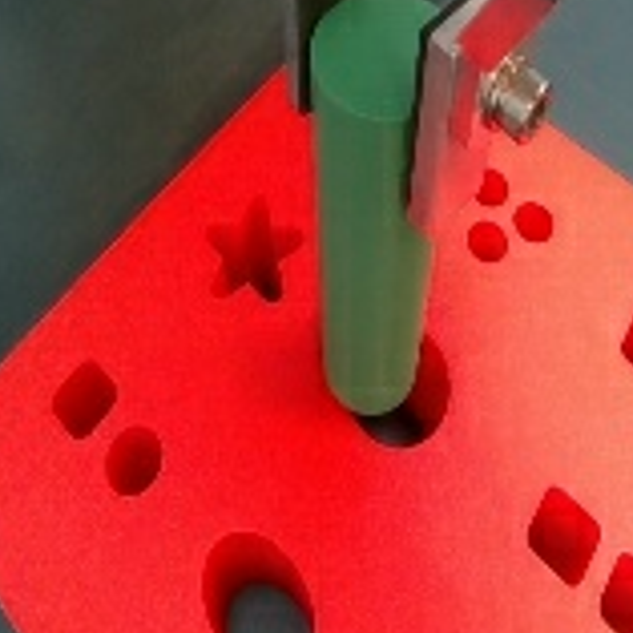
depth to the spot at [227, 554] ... 205 mm
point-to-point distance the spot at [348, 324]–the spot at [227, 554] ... 73 mm
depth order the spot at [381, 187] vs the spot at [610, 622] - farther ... the spot at [610, 622]
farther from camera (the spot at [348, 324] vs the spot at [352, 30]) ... the spot at [348, 324]
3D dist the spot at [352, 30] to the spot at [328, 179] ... 25 mm
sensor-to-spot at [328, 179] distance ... 141 mm
